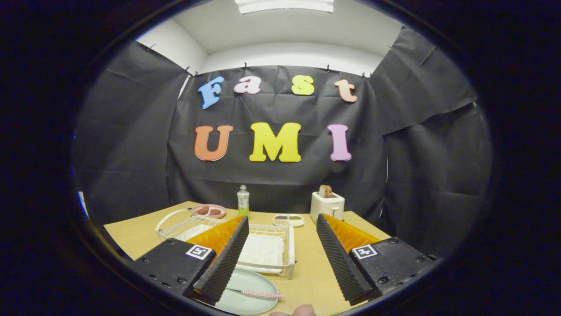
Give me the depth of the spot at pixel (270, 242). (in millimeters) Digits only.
426

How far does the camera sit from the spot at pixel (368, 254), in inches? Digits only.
1.9

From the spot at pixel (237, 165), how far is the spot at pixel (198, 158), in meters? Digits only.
0.334

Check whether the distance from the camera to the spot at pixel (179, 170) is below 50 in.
Yes.

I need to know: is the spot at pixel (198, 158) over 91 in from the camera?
No.

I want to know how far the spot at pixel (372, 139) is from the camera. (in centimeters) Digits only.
91.6

